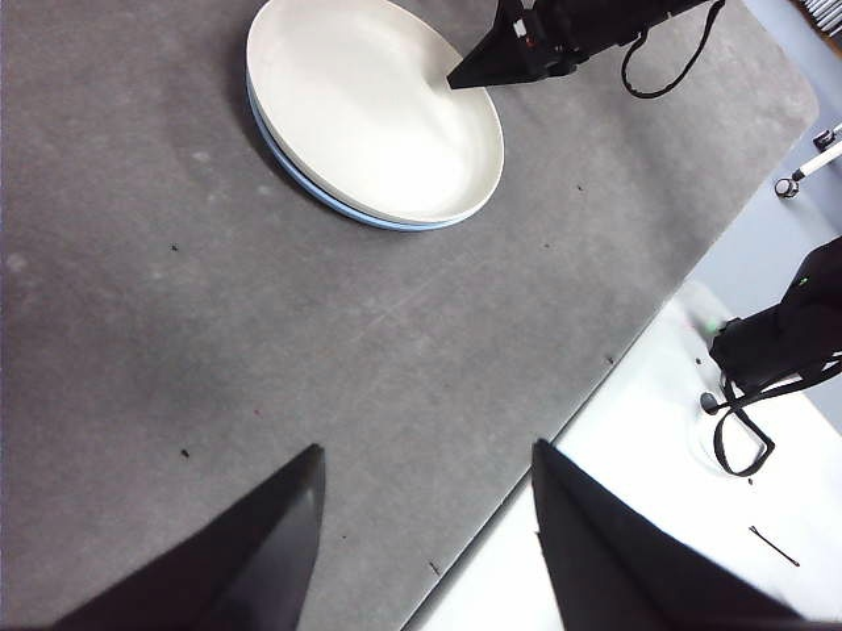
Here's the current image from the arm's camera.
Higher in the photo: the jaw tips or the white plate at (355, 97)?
the white plate at (355, 97)
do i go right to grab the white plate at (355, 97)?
no
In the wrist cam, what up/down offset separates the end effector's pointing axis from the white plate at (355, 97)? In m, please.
up 0.067 m
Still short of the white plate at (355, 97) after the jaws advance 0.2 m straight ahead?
yes
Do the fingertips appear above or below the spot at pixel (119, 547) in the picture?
above
